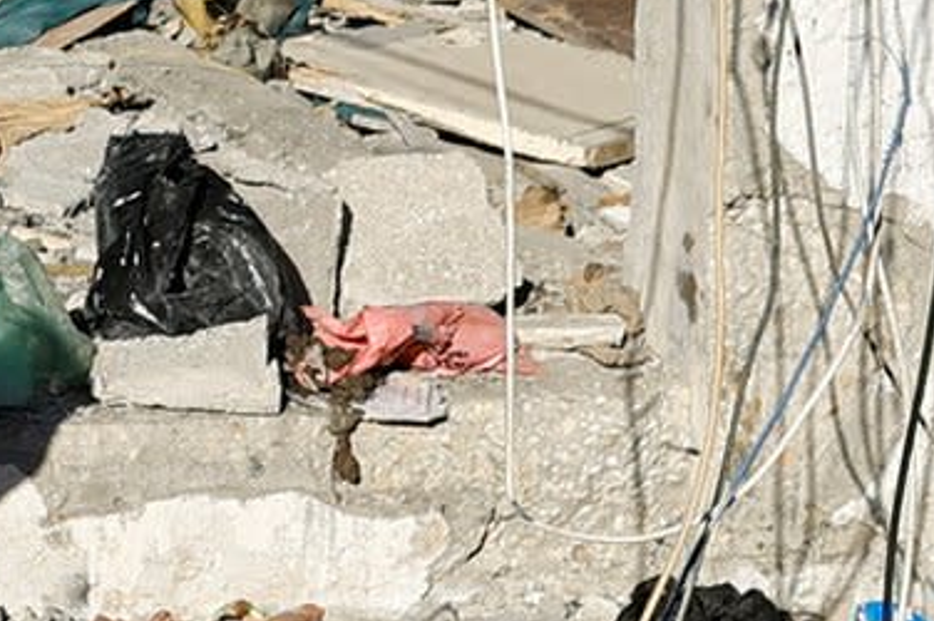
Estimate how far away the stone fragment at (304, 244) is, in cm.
616.0
